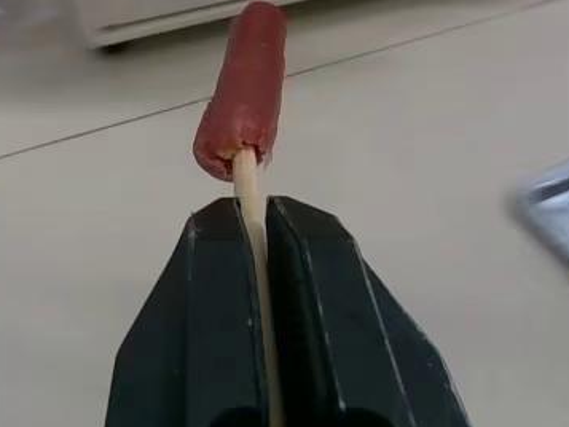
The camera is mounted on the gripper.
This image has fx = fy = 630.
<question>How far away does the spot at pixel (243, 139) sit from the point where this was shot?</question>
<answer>Approximately 110 mm</answer>
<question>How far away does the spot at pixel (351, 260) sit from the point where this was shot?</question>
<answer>Approximately 76 mm</answer>
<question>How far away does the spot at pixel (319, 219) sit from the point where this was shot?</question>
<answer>Approximately 83 mm</answer>
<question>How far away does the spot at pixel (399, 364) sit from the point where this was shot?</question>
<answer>Approximately 65 mm</answer>
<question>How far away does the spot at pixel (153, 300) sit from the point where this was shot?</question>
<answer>Approximately 73 mm</answer>
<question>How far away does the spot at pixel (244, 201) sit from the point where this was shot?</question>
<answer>Approximately 97 mm</answer>
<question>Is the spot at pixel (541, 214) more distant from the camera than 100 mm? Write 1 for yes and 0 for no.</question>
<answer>1</answer>
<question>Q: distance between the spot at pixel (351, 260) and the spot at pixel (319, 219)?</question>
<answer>Approximately 10 mm</answer>
